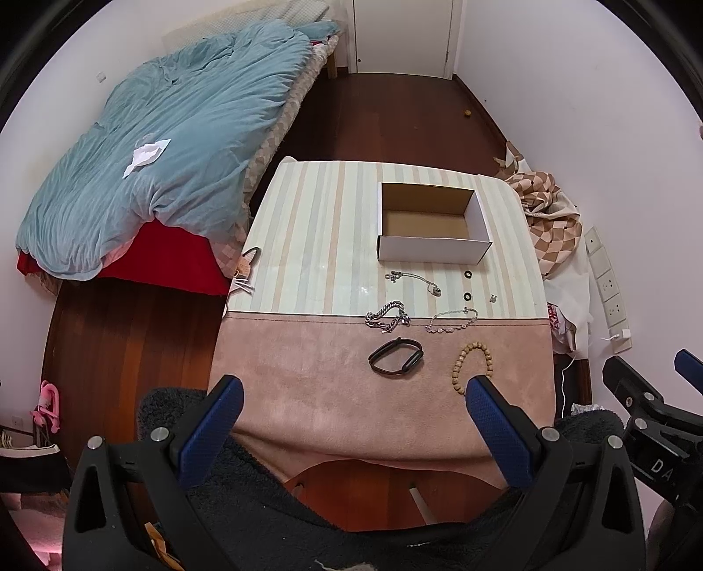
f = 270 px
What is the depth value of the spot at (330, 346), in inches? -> Around 15.7in
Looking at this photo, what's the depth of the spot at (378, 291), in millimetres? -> Around 432mm
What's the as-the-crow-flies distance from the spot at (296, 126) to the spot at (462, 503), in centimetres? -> Around 201.4cm
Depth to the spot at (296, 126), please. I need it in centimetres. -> Around 140.7cm
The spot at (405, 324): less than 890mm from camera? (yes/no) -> Yes
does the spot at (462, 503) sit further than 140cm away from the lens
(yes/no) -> No
